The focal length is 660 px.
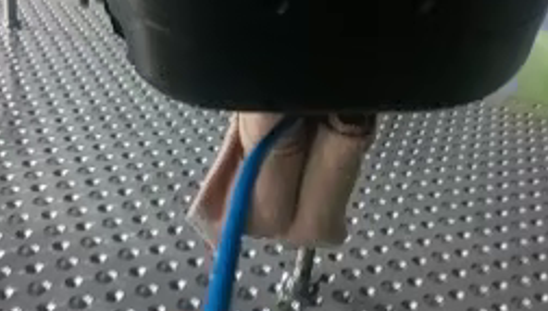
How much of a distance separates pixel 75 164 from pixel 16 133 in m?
0.05

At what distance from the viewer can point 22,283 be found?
0.28 metres

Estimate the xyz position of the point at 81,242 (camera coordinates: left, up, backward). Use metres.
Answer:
(0.092, -0.042, -0.314)

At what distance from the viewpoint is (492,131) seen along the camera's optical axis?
52.2 cm

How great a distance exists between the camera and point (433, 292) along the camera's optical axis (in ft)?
1.05

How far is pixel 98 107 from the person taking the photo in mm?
457

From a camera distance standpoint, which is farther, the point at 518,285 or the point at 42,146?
the point at 42,146

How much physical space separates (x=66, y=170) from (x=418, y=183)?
0.22m

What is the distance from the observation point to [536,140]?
0.52 m

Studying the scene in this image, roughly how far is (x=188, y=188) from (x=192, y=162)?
0.109 feet

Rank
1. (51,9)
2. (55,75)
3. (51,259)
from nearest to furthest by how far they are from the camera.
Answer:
(51,259) → (55,75) → (51,9)

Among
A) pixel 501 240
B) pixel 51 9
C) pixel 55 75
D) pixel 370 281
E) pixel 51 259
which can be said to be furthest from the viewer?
pixel 51 9

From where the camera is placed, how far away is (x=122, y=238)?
324mm

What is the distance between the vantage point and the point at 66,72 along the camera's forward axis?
50.4 centimetres

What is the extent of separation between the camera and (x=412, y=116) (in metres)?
0.53

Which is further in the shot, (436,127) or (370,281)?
(436,127)

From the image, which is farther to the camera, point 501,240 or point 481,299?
point 501,240

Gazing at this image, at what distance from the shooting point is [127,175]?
37.8cm

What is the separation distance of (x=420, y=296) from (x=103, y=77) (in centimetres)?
30.7

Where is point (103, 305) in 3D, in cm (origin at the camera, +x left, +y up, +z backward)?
(7.2, -6.3, -27.6)

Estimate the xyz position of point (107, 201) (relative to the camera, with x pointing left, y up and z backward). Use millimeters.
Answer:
(89, -24, -350)

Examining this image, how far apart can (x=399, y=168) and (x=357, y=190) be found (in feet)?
0.16

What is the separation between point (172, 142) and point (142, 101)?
69 mm
